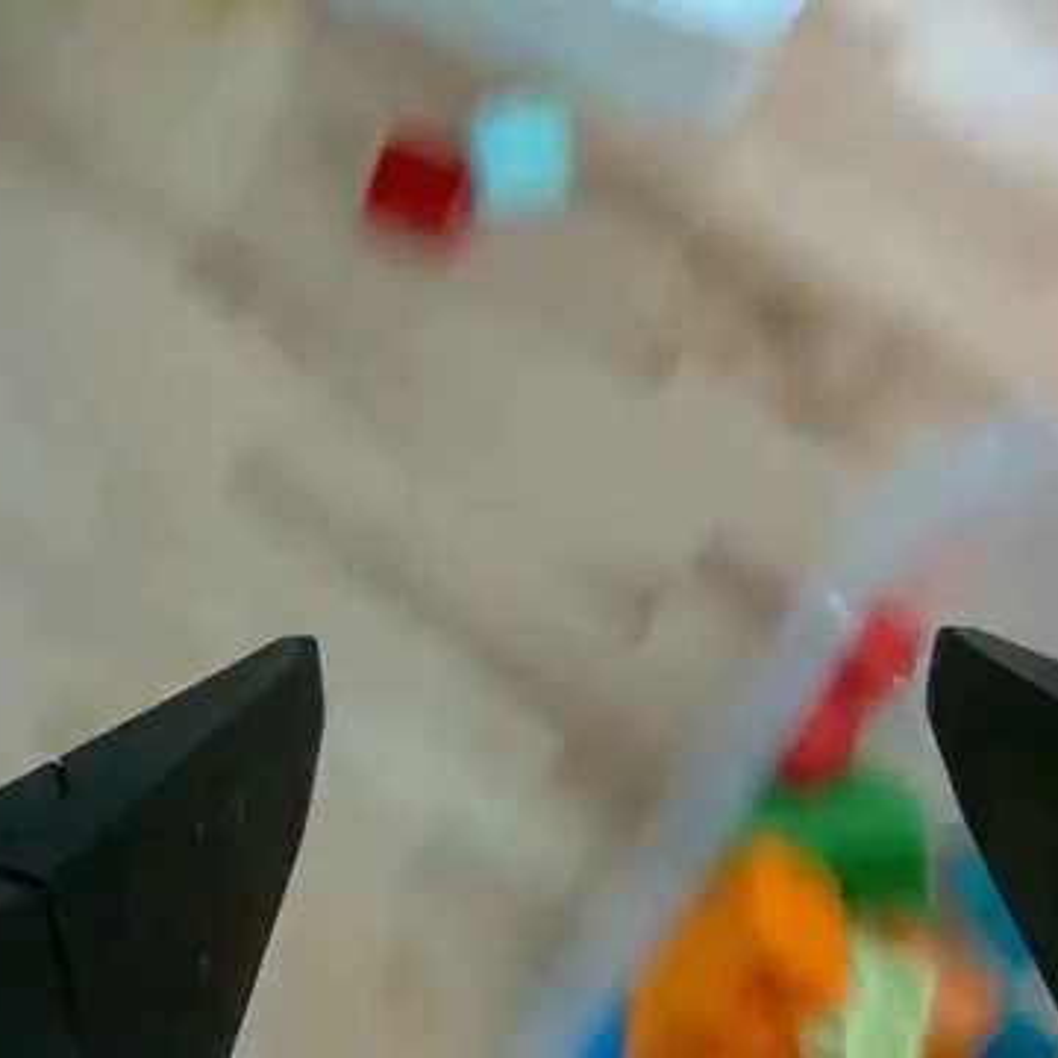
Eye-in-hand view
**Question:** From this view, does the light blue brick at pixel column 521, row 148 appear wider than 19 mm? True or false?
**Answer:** true

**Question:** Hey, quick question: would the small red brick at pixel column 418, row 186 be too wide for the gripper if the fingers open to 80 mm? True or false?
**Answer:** false

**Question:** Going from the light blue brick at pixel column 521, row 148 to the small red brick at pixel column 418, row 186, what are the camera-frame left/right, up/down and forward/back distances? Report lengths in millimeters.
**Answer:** 36 to the left, then 14 down, then 1 back

